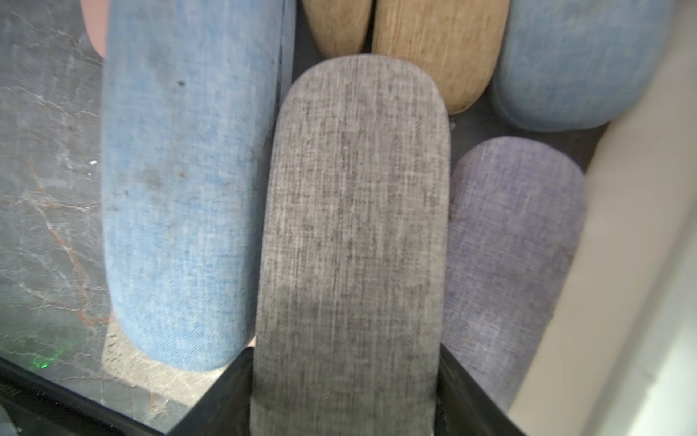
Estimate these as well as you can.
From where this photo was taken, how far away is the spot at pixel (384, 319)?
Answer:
6.9 cm
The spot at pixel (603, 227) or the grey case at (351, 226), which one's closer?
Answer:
The grey case at (351, 226)
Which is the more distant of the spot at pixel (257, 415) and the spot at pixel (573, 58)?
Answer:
The spot at pixel (573, 58)
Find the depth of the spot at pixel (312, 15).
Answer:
9.6 cm
